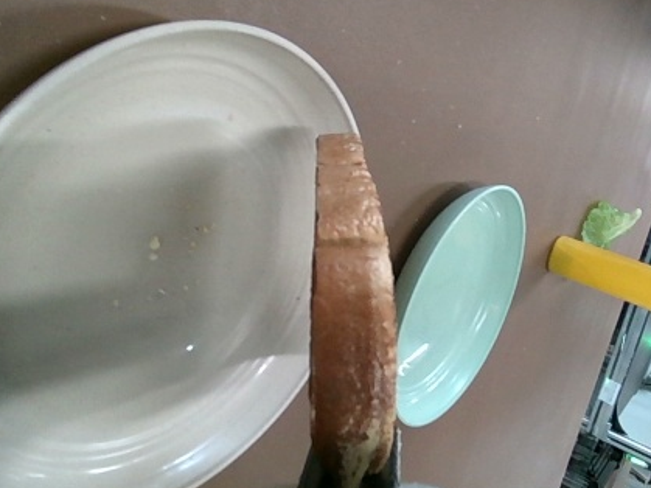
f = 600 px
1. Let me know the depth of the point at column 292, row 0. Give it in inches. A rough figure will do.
~10 inches
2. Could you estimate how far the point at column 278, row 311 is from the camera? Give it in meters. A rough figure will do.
~0.31 meters
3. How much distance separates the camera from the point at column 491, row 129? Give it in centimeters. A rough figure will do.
~47 centimeters
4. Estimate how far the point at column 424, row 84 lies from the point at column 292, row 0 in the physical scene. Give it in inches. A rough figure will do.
~5 inches
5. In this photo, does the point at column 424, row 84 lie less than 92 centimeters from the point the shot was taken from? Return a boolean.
true
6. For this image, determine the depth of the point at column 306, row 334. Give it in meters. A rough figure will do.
~0.32 meters
